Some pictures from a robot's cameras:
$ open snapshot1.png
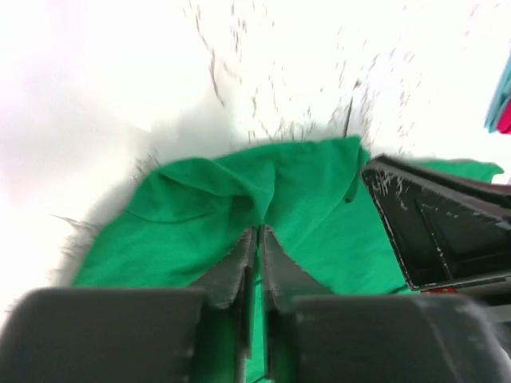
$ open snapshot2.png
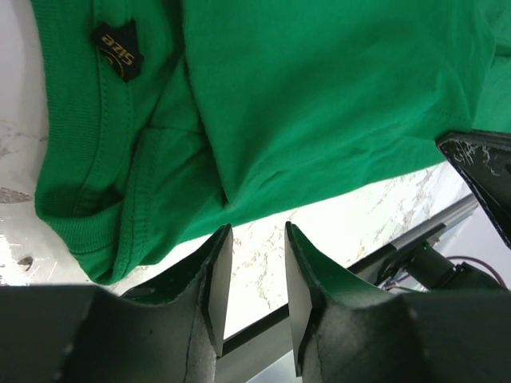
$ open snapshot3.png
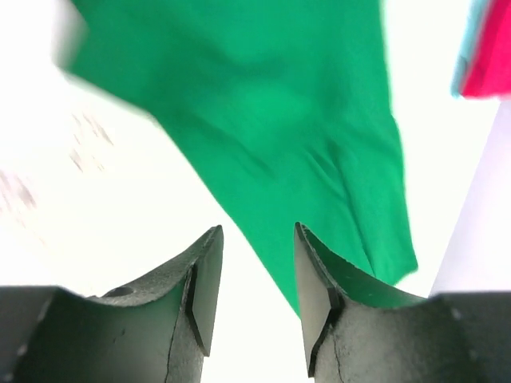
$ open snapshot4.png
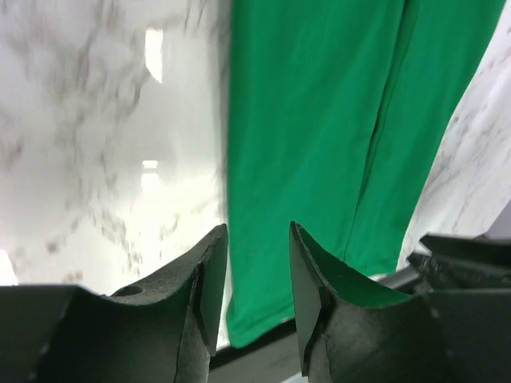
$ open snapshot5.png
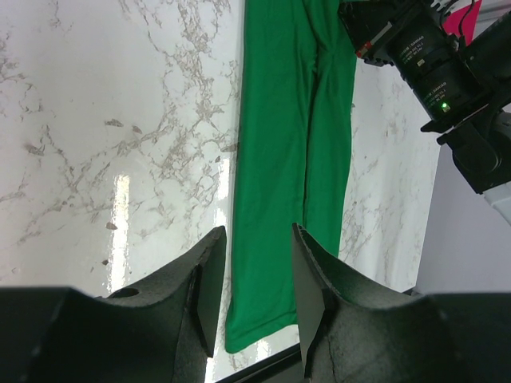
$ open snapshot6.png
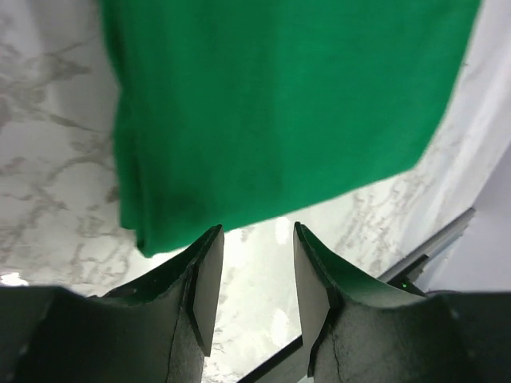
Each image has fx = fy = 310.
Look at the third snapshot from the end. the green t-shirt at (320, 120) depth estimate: 19 centimeters
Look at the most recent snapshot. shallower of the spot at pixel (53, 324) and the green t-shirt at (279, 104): the spot at pixel (53, 324)
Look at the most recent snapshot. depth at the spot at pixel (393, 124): 22 centimeters
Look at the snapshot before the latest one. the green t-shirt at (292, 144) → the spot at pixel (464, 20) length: 54 centimeters
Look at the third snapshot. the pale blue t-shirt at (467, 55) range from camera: 39 centimeters
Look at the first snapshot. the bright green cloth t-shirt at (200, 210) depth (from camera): 18 centimeters
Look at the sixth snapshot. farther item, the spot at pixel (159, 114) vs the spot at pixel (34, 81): the spot at pixel (159, 114)
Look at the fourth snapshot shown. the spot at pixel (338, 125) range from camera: 21 centimeters
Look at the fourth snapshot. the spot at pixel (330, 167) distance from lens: 23 centimeters
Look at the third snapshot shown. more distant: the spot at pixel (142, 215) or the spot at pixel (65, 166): the spot at pixel (142, 215)
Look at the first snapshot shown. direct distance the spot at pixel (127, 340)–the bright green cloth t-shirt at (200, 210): 15 centimeters
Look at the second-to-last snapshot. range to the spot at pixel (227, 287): 39 centimeters
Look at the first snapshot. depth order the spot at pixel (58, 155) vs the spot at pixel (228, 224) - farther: the spot at pixel (228, 224)
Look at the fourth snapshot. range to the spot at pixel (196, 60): 14 centimeters
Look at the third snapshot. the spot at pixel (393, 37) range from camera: 30 centimeters
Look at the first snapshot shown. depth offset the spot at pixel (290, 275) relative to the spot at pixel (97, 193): -7 centimeters
